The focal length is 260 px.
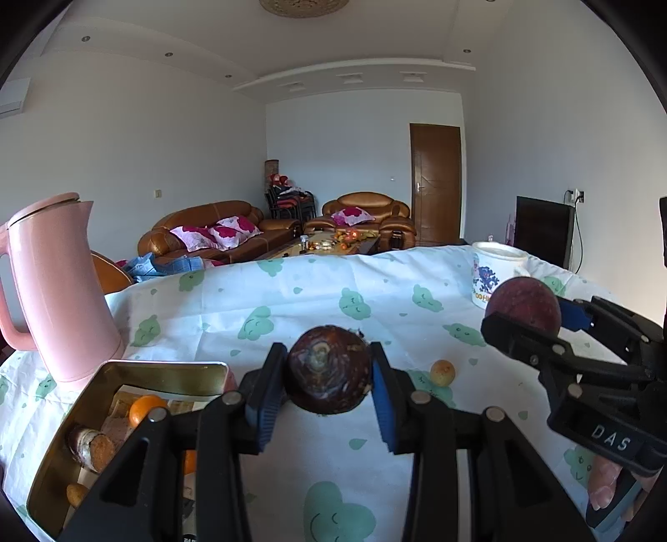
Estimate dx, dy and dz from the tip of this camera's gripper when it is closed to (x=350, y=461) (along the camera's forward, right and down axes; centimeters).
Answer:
(2.3, 1.8, 9.4)

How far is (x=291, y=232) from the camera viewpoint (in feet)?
11.142

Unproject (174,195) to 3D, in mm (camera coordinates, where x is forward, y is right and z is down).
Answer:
(2486, -1789, -1054)

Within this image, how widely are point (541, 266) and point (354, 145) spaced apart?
4198 millimetres

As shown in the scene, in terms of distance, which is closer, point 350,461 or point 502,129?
point 350,461

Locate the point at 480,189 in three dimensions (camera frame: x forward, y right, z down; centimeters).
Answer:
(306.5, 227.2, -141.0)

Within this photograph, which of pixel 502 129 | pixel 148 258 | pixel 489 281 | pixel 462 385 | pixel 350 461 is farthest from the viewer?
pixel 502 129

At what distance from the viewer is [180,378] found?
196 millimetres

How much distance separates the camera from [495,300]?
12.1 cm

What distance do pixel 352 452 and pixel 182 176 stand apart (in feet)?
10.898

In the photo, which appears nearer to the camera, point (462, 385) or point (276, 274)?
point (462, 385)

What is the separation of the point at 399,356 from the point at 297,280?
19.7 cm

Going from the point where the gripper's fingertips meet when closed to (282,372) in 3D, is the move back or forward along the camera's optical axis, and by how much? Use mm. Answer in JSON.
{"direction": "back", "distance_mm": 28}

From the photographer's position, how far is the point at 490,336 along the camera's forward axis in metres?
0.116

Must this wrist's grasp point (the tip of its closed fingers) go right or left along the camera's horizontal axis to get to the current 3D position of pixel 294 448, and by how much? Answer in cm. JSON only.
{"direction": "left", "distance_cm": 2.4}

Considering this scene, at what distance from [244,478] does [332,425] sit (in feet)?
0.277

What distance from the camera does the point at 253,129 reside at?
3778 millimetres

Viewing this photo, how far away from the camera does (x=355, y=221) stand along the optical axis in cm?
338.2

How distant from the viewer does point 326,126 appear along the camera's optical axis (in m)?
3.852

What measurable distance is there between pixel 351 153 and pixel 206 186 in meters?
2.425

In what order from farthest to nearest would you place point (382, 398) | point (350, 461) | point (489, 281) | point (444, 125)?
point (444, 125), point (489, 281), point (350, 461), point (382, 398)

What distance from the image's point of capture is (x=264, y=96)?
353.5 cm

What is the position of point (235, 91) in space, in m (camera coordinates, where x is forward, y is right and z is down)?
(3.076, -1.480, -3.175)

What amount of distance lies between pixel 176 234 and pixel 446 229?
400.7 cm

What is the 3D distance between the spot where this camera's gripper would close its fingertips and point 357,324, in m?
0.212

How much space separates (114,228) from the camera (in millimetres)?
1780
